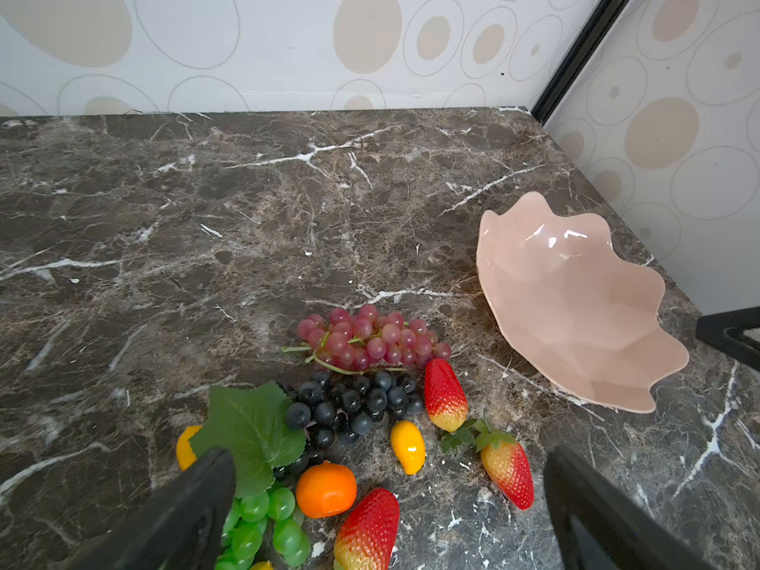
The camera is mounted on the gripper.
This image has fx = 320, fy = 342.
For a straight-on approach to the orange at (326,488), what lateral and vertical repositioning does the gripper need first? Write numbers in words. Left four centimetres, down fourteen centimetres.
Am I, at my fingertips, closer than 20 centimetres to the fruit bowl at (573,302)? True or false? False.
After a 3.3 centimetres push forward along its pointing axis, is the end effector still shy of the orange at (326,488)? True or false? True.
